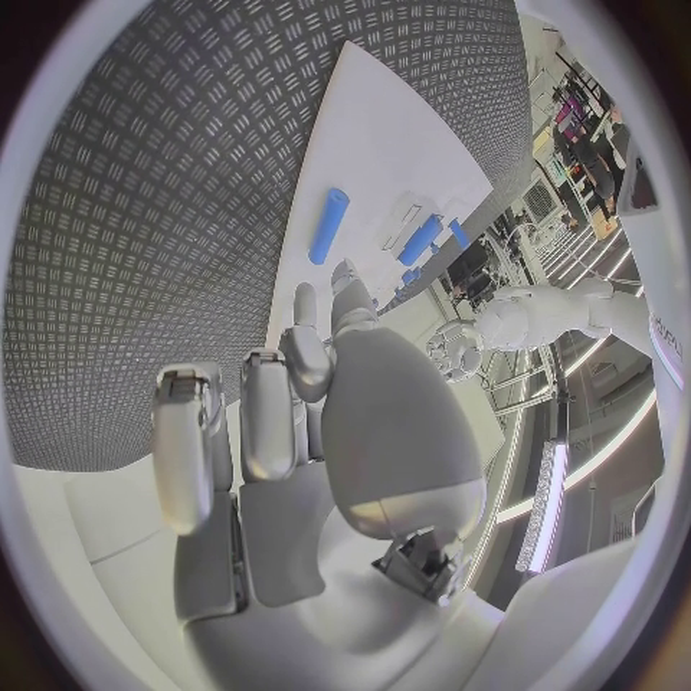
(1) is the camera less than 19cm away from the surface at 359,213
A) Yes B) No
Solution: A
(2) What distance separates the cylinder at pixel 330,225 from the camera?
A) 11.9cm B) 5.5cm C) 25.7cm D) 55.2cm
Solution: A
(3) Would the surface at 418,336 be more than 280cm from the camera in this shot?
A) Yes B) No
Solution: B
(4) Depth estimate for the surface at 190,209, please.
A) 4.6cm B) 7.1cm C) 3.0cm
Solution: B
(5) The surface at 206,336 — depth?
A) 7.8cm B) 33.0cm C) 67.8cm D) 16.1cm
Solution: D
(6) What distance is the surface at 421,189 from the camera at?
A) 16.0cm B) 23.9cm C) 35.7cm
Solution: A
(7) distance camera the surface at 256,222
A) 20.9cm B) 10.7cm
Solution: B
